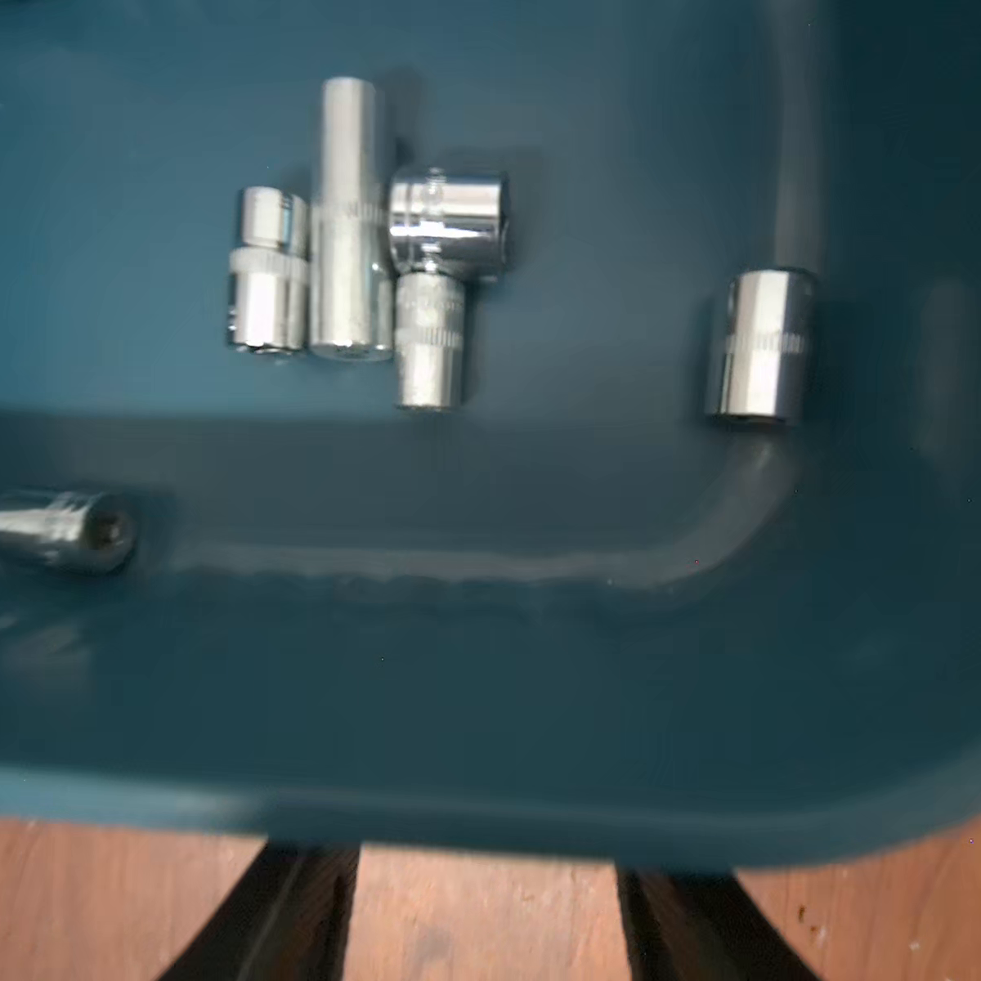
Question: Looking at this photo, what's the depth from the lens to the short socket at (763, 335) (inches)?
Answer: I'd say 3.9in.

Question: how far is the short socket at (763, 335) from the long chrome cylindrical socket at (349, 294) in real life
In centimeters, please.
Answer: Straight line: 7.8cm.

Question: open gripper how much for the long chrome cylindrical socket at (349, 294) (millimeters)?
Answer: 14mm wide.

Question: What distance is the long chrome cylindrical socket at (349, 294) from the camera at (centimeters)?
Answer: Close to 10.8cm.

